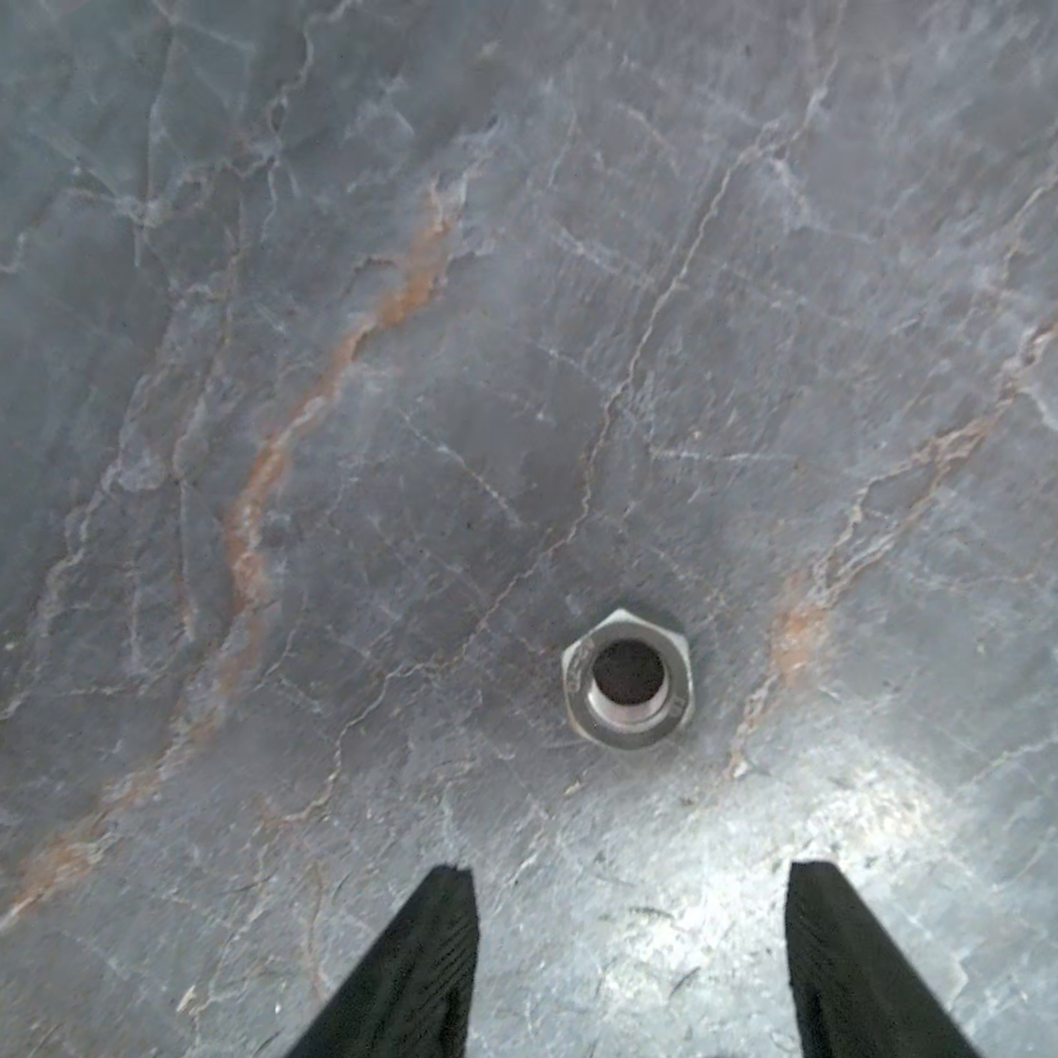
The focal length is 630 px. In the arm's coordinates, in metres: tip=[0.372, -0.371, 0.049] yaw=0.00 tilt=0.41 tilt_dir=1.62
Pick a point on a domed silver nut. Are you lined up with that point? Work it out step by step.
Domed silver nut: at (626, 665)
Where the gripper would land: (621, 796)
Gap right in the picture ≈ 0.001 m
Gap up in the picture ≈ 0.026 m
Picture right, in the arm's axes = (cos(yaw), sin(yaw)) = (cos(0.00), sin(0.00)) = (1.000, 0.000)
Picture up, in the arm's axes = (-sin(yaw), cos(yaw)) = (0.000, 1.000)
Move = gap right × picture right + gap up × picture up = 0.001 × (1.000, 0.000) + 0.026 × (0.000, 1.000) = (0.001, 0.026) m
Target = tip + move = (0.372, -0.371) + (0.001, 0.026) = (0.373, -0.345) m
Length of the move = √(0.001² + 0.026²) = 0.026 m
Lined up (within 0.02 m)? 0.026 ≥ 0.02, so no
